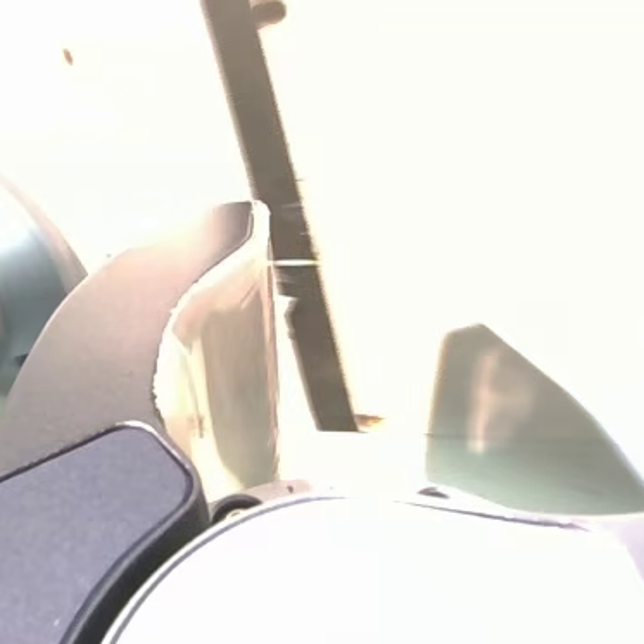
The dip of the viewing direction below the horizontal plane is 53°.
